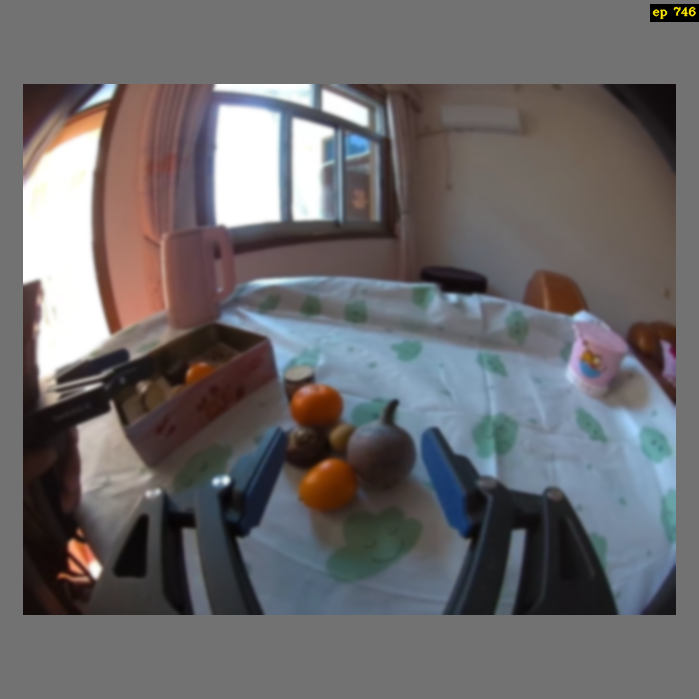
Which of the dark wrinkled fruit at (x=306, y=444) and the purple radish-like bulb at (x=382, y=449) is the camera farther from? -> the dark wrinkled fruit
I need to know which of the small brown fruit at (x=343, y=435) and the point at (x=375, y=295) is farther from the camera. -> the point at (x=375, y=295)
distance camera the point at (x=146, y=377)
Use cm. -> about 15.4 centimetres
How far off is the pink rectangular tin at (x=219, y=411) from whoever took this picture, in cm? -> about 23.2 centimetres
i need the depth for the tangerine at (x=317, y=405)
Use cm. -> about 20.8 centimetres
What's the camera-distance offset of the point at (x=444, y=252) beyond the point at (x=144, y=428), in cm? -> about 206.6 centimetres
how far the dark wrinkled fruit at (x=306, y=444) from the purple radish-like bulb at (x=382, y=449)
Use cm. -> about 6.1 centimetres
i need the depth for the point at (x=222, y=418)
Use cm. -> about 23.1 centimetres
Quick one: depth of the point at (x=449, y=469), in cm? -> about 8.1 centimetres
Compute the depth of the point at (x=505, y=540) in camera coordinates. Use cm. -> about 4.4 centimetres
